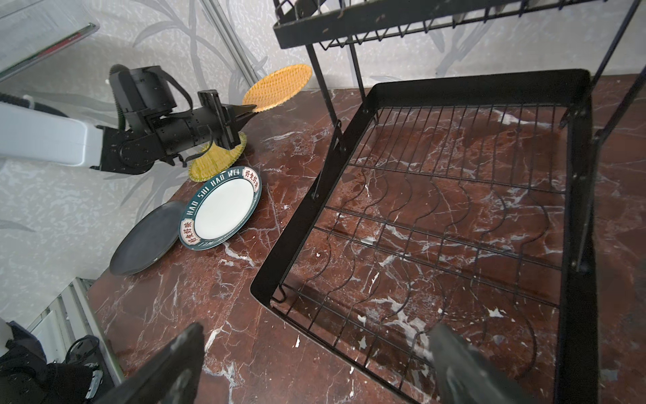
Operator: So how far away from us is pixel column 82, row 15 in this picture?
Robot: 41.6 cm
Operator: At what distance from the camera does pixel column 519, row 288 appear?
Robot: 24.2 cm
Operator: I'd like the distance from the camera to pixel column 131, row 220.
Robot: 62.9 cm
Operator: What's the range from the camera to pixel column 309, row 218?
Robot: 34.5 cm
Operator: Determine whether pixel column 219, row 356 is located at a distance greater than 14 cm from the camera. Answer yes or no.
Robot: yes
